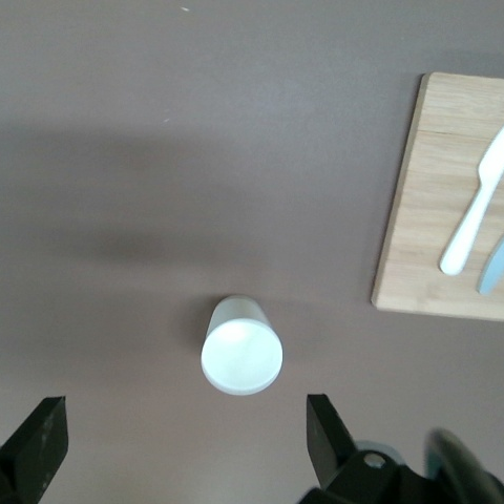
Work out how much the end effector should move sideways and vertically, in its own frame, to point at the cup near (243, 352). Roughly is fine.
Right: 0.04 metres; down: 0.06 metres
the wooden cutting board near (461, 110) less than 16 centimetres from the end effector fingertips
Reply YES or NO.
NO
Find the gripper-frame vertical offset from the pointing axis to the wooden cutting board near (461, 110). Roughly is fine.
Up: 0.17 metres
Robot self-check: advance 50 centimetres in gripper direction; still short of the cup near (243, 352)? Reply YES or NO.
NO
